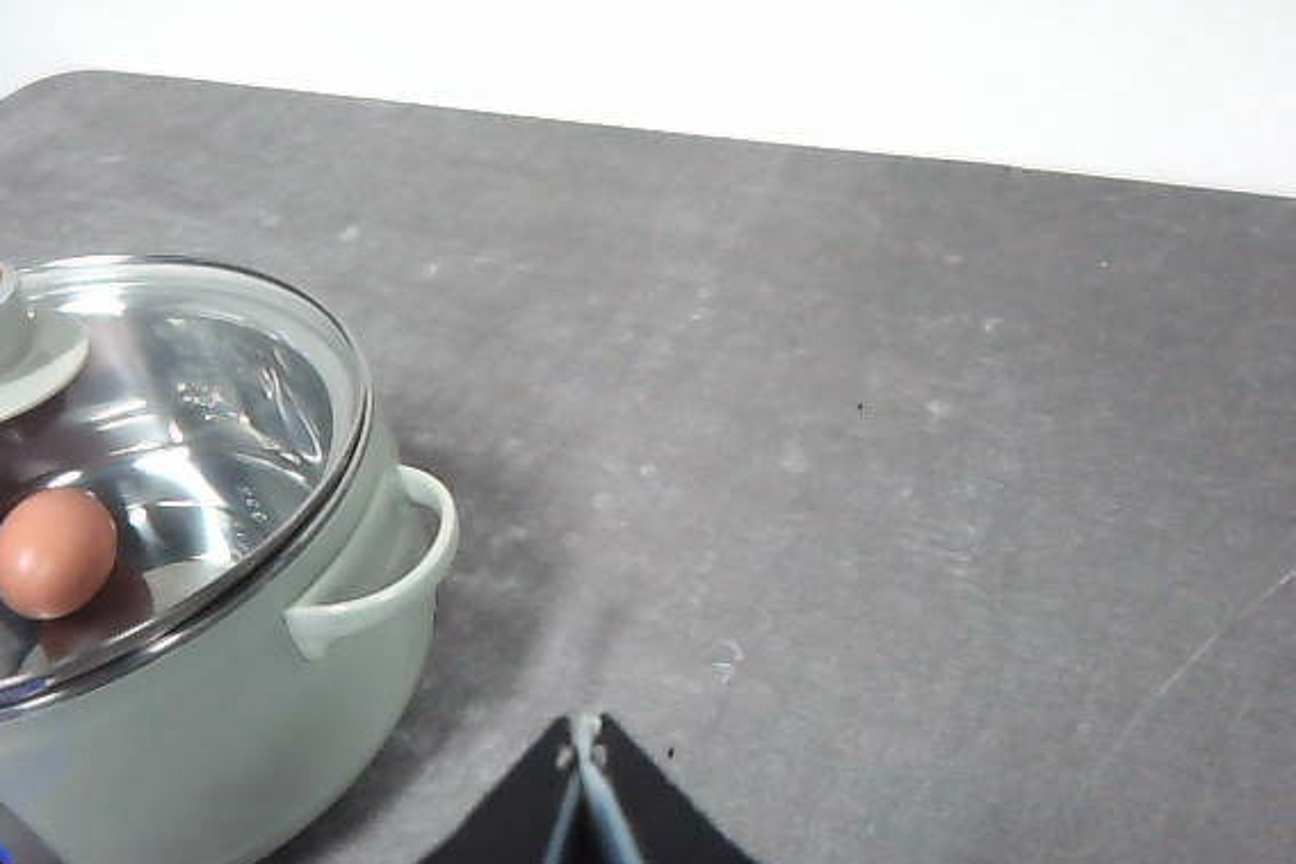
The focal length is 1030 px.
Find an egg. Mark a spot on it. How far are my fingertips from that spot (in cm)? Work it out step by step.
Where the fingertips would meet: at (583, 742), depth: about 13.4 cm
Egg: at (55, 555), depth: about 38.8 cm
Ahead = object depth - fingertip depth = 38.8 - 13.4 = 25.4 cm
Right of the fingertips: about -19.8 cm
Down from the fingertips: about -2.2 cm
Total distance = sqrt(ahead^2 + right^2 + down^2) = sqrt(25.4^2 + (-19.8)^2 + (-2.2)^2) = 32.3 cm
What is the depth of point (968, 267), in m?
0.625
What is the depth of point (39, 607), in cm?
39.2
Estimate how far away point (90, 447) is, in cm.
43.5
